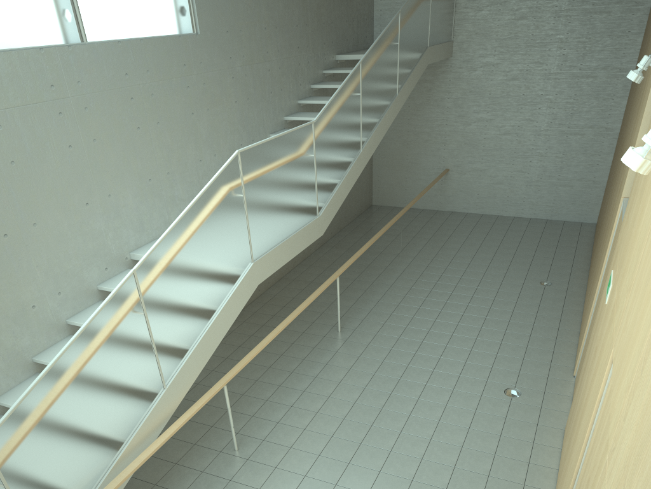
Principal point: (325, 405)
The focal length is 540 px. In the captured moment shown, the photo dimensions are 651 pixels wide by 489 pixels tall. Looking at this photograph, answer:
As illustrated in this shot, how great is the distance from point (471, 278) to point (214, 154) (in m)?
4.39

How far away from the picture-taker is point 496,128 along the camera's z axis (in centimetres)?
1046

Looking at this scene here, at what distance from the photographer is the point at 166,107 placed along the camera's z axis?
19.4 feet

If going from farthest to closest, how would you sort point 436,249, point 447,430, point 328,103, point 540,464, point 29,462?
point 436,249 → point 328,103 → point 447,430 → point 540,464 → point 29,462

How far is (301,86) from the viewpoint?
840cm

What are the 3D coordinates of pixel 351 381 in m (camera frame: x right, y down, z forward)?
(0.31, -0.30, 6.51)

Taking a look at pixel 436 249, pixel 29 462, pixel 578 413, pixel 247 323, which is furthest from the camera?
pixel 436 249

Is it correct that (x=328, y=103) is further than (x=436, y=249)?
No

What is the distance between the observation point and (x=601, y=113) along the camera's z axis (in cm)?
965

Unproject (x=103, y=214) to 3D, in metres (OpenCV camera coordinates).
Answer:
(-2.24, -1.93, 5.44)

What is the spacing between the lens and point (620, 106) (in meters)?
9.49

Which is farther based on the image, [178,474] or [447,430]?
[447,430]

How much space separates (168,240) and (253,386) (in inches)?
102

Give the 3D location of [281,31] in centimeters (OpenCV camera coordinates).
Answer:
(-62, -527, 760)

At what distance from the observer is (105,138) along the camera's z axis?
528 cm

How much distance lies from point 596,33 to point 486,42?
1.81 metres

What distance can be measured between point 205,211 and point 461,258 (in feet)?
20.1

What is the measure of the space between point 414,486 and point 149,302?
2.81m

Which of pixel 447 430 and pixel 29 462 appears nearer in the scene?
pixel 29 462

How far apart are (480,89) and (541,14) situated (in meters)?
1.43

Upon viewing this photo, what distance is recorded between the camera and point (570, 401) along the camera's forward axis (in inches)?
236

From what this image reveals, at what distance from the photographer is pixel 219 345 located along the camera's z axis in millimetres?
7349

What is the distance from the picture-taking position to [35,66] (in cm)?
448
